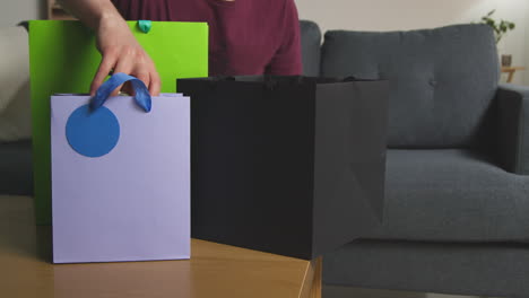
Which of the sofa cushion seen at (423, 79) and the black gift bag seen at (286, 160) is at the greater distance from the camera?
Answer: Probably the sofa cushion.
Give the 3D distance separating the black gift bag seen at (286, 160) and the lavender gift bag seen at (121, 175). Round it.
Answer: Approximately 0.2 m.
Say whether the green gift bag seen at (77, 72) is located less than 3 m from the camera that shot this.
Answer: Yep.
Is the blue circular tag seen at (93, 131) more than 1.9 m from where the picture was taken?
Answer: Nope.
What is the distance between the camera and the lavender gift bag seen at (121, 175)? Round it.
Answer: The camera is 1.3 m from the lavender gift bag seen at (121, 175).
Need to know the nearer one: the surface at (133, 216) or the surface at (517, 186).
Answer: The surface at (133, 216), it seems.
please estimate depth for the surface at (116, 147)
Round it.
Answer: Close to 1.3 m.
